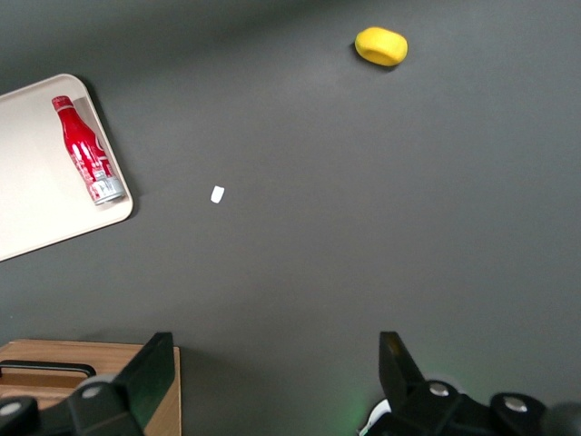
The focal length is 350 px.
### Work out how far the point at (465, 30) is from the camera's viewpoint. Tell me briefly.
Around 0.585 metres.

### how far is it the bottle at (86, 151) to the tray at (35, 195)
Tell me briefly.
roughly 0.158 metres

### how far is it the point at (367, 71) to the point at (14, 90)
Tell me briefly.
Estimated: 0.619 metres.

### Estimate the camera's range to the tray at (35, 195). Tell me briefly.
Around 0.642 metres.

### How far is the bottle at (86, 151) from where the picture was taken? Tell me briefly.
Around 0.586 metres.

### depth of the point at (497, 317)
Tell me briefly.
Looks like 0.670 metres.

